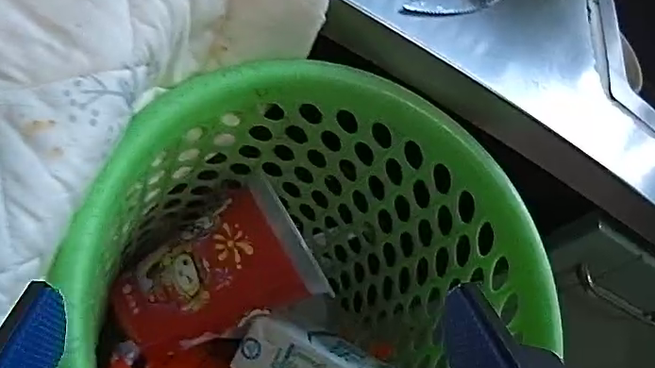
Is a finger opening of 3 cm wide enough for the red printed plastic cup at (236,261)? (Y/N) N
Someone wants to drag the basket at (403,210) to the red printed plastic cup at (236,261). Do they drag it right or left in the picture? left
